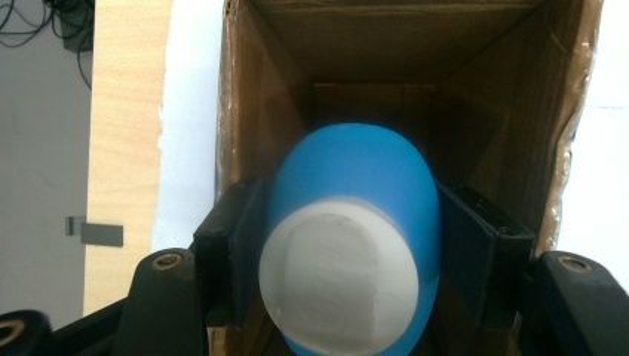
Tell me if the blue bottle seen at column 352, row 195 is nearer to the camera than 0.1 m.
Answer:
yes
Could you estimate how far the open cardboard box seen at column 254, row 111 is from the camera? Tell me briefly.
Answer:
About 0.116 m from the camera.
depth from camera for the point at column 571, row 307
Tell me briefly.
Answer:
Depth: 0.056 m.
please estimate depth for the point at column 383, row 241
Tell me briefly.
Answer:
About 0.070 m.
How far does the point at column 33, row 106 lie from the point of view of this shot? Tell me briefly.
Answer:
1.090 m.
